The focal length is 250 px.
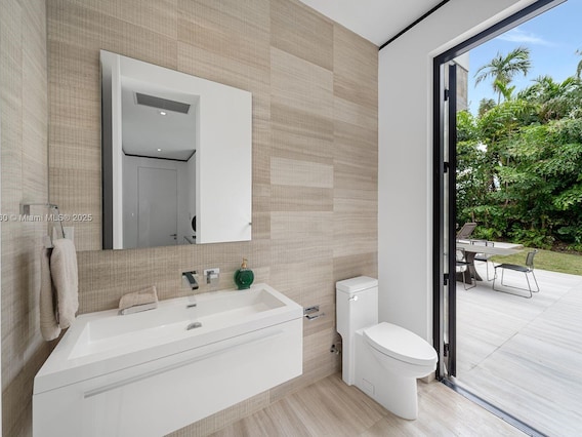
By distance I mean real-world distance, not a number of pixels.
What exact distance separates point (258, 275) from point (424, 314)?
129cm

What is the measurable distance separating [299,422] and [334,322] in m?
0.68

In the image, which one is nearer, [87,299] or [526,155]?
[87,299]

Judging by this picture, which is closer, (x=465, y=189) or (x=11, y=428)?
(x=11, y=428)

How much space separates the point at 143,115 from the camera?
4.19ft

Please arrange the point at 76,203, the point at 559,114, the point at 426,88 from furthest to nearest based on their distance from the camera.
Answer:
1. the point at 426,88
2. the point at 559,114
3. the point at 76,203

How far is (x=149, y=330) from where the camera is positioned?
119 centimetres

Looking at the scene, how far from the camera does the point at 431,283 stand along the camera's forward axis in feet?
6.12

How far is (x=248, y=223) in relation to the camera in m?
1.55

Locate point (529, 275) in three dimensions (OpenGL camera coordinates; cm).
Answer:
(218, -52, -228)

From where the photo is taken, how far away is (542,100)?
1.62 meters

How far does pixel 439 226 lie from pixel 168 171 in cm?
186

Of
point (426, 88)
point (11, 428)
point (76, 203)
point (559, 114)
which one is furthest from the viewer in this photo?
point (426, 88)

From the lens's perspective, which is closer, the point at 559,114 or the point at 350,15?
the point at 559,114

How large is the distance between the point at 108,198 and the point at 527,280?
349cm

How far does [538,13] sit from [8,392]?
114 inches

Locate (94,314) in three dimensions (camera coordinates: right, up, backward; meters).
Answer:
(-0.91, -0.45, -1.14)

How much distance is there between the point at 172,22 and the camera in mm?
1316

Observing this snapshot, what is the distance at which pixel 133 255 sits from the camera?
1.25m

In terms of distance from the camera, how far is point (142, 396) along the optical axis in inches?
33.3

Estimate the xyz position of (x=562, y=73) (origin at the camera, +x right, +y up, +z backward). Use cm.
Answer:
(160, 86, -147)

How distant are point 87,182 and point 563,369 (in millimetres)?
3260

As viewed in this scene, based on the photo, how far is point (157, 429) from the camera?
865mm
